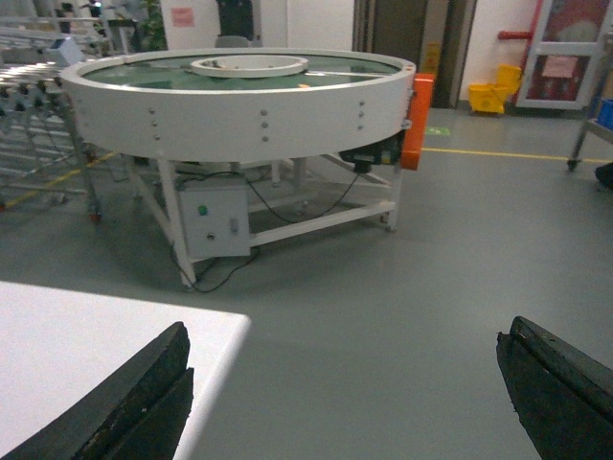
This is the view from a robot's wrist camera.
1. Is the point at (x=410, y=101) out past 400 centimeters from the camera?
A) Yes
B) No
B
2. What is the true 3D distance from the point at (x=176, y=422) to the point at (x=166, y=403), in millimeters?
9 millimeters
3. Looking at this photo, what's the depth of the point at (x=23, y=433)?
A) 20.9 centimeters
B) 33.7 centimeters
B
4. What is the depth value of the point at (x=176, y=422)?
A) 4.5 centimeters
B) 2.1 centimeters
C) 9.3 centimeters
C
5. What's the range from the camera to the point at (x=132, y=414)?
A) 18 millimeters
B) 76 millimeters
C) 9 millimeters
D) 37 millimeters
B
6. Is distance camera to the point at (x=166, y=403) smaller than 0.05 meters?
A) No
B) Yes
A
